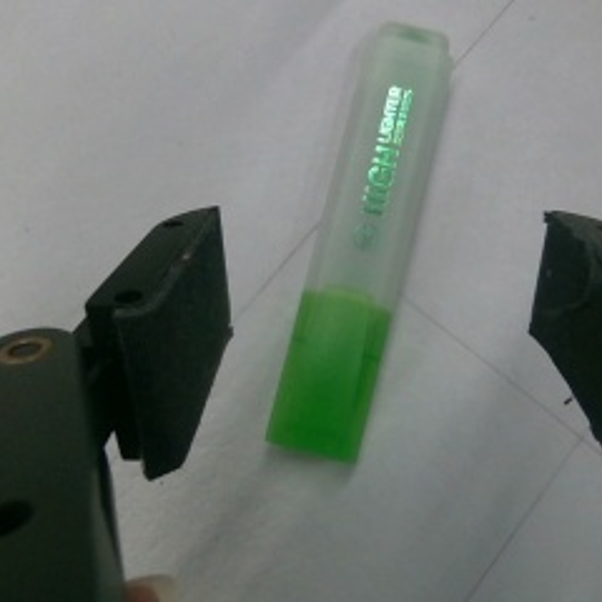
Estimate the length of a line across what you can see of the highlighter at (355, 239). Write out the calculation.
True span: about 2.6 cm
Endpoints: (318, 230), (411, 253)
Span in the image = sqrt((411 - 318)^2 + (253 - 230)^2) = 96 px
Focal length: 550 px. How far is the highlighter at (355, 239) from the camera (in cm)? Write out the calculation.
Depth = focal length * true span / span in the image = 550 * 2.6 / 96 = 14.9 cm
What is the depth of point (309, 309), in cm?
14.0
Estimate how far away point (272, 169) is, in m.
0.158
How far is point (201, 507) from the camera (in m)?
0.141
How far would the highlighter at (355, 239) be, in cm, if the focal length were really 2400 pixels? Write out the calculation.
Depth = focal length * true span / span in the image = 2400 * 2.6 / 96 = 65.0 cm
